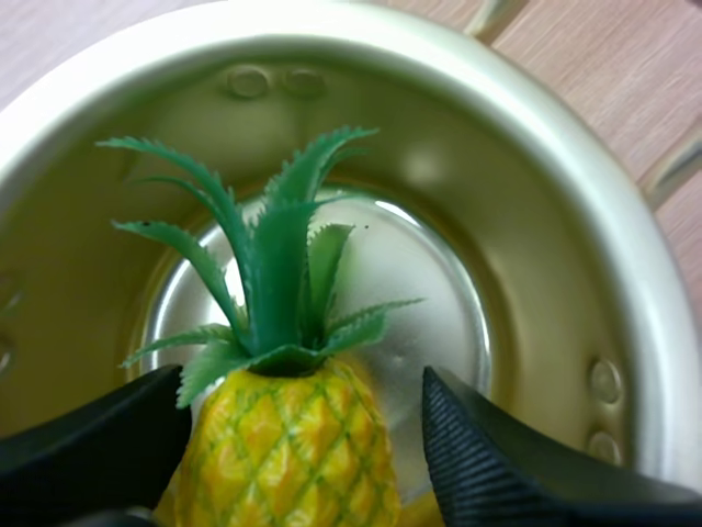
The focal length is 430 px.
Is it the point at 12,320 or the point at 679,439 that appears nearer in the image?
the point at 679,439

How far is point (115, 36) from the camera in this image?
94 mm

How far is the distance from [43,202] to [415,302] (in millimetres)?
113

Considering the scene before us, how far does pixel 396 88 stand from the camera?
0.096 m

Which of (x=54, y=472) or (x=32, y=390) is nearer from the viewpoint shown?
(x=54, y=472)

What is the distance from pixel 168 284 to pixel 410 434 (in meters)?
0.102

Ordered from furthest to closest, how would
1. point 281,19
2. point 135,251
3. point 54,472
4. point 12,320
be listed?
point 135,251 > point 12,320 > point 281,19 > point 54,472

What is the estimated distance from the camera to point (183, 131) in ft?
0.367

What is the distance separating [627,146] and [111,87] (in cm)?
16.7

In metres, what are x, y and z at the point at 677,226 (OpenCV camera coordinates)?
(0.115, -0.015, 0.150)

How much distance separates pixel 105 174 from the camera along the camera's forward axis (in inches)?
4.33

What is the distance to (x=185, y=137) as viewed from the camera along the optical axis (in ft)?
0.375

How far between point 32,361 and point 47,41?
5.47 inches

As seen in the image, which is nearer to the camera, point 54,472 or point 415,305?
point 54,472

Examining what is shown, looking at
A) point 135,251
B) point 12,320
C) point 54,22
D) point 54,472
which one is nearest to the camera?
point 54,472

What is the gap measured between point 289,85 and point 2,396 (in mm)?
112

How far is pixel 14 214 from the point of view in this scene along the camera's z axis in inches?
3.89

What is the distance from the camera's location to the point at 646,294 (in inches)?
3.00

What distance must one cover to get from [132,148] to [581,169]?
0.102m

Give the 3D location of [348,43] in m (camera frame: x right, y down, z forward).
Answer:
(-0.001, -0.047, 0.089)

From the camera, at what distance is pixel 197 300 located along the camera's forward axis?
0.156 metres

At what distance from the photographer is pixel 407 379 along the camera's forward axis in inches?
5.89

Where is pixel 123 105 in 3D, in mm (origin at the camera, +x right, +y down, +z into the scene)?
(-53, -37, 97)
